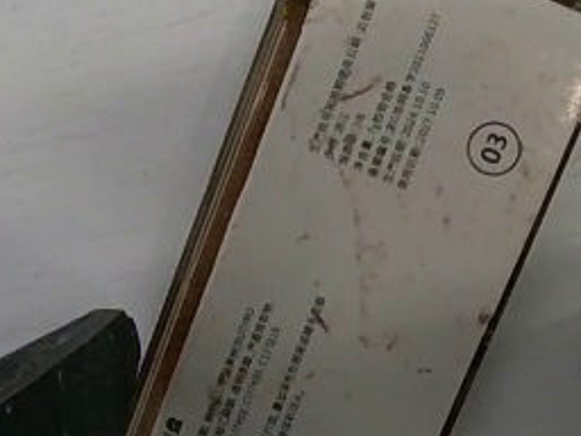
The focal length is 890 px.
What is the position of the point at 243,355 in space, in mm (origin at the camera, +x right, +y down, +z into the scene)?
(-8, 23, 152)

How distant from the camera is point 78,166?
163 millimetres

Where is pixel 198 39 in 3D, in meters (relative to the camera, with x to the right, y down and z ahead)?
(-0.015, -0.030, 0.156)

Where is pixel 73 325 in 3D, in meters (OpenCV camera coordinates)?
(-0.033, 0.017, 0.141)

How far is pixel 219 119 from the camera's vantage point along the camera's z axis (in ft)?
0.513

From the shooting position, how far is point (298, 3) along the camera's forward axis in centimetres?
14.8

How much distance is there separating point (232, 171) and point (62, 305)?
0.136 feet

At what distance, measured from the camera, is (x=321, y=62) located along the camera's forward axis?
0.480 ft

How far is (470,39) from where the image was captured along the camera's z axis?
140mm

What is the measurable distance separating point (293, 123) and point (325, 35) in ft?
0.050

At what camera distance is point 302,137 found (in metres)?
0.148

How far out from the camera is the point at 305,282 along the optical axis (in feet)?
0.492

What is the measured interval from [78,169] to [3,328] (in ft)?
0.108

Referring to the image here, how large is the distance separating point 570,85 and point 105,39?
3.13 inches

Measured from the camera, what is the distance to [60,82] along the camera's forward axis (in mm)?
162

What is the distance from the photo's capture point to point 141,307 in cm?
16.3

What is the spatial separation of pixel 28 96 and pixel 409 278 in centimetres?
7.5

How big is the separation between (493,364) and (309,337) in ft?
0.105
